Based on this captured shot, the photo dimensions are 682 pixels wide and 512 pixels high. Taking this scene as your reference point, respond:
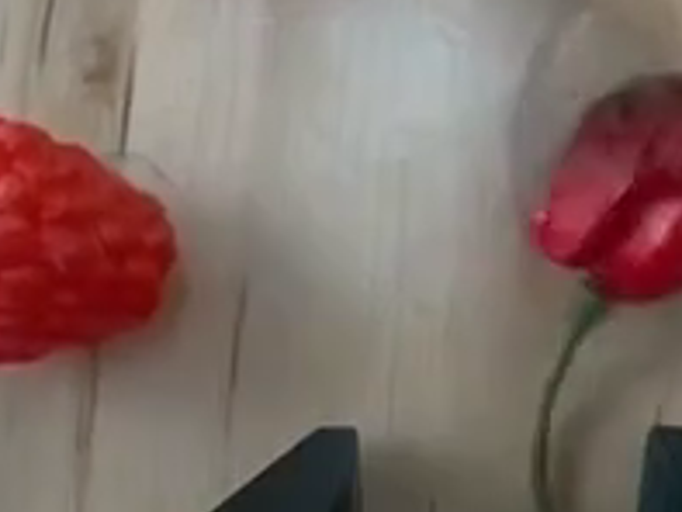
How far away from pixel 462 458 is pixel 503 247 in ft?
0.071

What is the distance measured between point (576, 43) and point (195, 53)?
0.129 feet

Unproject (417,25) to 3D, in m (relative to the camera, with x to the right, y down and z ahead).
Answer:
(0.008, -0.024, 0.117)

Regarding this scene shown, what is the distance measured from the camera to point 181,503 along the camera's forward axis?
11.1 centimetres

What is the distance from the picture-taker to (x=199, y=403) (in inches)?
4.43

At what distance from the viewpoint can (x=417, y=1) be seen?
11.7 cm

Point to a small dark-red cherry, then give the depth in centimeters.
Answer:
(642, 185), 10.3 centimeters

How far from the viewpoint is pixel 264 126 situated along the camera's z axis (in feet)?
0.380

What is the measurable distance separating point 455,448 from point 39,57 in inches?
2.29

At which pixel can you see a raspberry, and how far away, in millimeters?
(5, 240), 97 millimeters

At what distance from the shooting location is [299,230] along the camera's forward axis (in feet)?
0.375

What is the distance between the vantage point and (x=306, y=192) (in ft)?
0.377

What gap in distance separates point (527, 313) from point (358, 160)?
23 millimetres

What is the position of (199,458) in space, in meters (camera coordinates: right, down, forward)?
(-0.014, 0.020, 0.112)

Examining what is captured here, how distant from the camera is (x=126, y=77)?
0.117 meters

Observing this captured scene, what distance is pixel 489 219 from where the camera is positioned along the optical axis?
0.114 m
